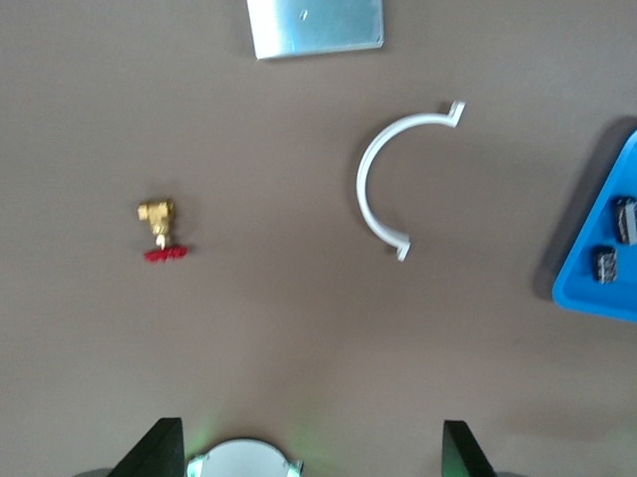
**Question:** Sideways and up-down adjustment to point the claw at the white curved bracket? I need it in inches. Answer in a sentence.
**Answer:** Move 3.3 inches to the right and 3.0 inches up to align with the white curved bracket.

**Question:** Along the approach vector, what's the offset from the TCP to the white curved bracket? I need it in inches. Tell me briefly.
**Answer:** Around 16.1 inches to go.

